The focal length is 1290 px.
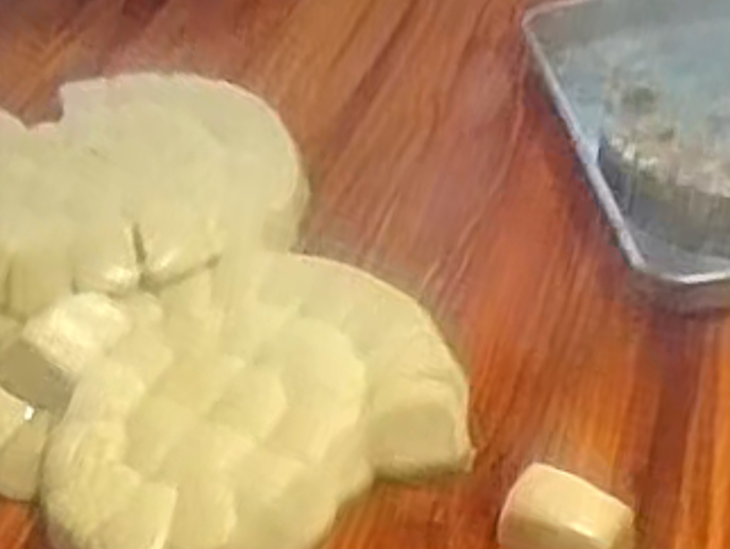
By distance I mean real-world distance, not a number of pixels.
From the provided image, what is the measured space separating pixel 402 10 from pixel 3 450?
0.680 m

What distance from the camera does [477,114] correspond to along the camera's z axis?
1079 millimetres

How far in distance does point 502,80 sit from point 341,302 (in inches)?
14.48

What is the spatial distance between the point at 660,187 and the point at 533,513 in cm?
30.6

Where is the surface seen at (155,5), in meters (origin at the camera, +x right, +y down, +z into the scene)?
(-0.215, -0.275, 1.332)

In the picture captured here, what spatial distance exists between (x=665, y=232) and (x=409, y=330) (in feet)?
0.726

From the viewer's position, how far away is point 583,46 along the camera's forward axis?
1147mm

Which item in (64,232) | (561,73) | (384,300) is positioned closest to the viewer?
(384,300)

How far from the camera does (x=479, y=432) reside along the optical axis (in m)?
0.806

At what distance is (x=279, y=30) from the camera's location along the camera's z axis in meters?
1.286

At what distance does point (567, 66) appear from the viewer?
3.769ft

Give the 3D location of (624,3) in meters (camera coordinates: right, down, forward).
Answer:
(0.226, -0.236, 1.127)

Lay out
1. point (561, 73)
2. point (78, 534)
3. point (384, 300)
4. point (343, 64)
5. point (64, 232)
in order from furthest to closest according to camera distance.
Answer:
point (343, 64) > point (561, 73) > point (64, 232) > point (384, 300) > point (78, 534)

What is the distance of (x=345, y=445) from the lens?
2.558 ft

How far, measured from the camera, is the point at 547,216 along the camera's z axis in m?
0.961

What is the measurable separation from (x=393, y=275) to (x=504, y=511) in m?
0.275

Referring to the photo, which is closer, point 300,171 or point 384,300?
point 384,300

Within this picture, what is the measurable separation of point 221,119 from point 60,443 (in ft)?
1.260

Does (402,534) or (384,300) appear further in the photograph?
(384,300)

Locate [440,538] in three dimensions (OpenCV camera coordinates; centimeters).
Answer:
(4.5, 15.6, 76.5)

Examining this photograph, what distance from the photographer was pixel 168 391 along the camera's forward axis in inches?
33.12

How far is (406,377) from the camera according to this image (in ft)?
2.668

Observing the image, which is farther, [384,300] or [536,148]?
[536,148]
